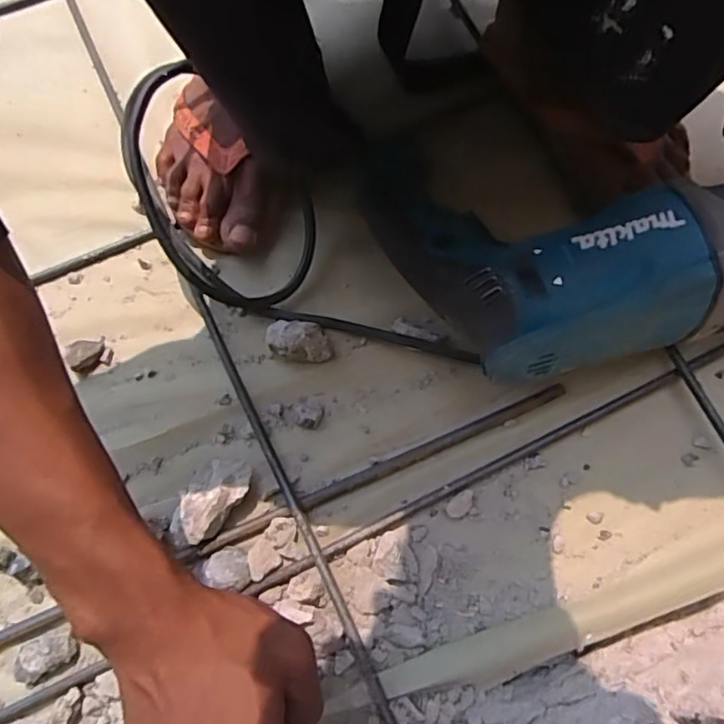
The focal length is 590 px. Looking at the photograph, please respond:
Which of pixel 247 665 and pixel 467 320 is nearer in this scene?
pixel 247 665

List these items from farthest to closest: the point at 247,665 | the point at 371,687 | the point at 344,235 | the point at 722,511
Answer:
1. the point at 344,235
2. the point at 722,511
3. the point at 371,687
4. the point at 247,665

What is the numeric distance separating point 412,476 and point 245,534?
0.11 metres

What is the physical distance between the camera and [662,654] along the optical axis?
1.095 ft

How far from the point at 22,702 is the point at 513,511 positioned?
1.017 ft

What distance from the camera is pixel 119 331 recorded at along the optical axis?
1.417ft

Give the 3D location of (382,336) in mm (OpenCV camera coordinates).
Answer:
(14, -18, 426)

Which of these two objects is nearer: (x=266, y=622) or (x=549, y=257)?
(x=266, y=622)

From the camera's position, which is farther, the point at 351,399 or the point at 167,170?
the point at 167,170

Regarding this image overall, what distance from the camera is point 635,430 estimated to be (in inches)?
15.37

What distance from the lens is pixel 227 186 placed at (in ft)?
1.44

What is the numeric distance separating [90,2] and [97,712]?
579 millimetres

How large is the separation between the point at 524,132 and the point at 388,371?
0.732 ft

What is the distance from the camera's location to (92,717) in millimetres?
332

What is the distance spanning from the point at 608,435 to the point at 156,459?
301 millimetres

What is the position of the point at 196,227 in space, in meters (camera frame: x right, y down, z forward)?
(-0.120, -0.097, 0.441)

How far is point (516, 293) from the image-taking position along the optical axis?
331 millimetres

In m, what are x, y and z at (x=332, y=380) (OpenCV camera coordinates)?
(-0.020, 0.013, 0.414)

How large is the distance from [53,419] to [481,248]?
0.24m

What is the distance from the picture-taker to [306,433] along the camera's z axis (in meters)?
0.40

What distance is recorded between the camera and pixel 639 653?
33.6 cm

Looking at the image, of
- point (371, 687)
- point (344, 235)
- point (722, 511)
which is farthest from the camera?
point (344, 235)

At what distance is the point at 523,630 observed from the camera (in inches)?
13.50
